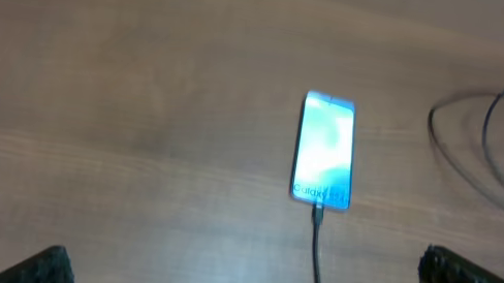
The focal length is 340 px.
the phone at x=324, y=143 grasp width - 8 cm
